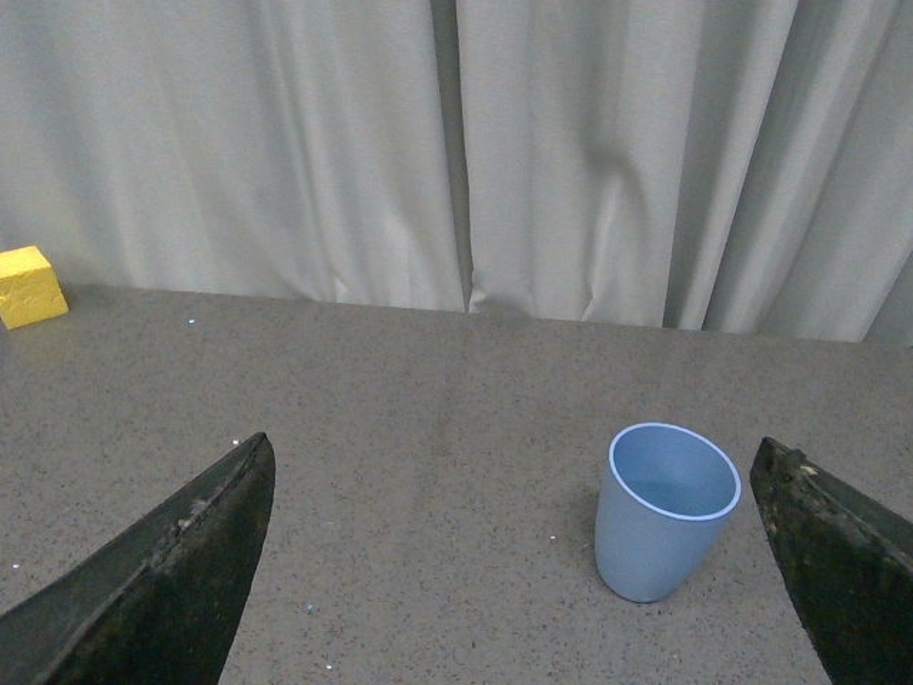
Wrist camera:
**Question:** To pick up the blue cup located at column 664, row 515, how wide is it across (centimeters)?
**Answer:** Around 7.3 centimeters, I'd say.

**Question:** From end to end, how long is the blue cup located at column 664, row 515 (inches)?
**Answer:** It comes to about 4.6 inches.

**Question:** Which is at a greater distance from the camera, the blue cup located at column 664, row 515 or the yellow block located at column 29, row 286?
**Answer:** It would be the yellow block.

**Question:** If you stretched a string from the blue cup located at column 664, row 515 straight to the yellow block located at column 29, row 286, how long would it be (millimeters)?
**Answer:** It's about 658 millimeters.

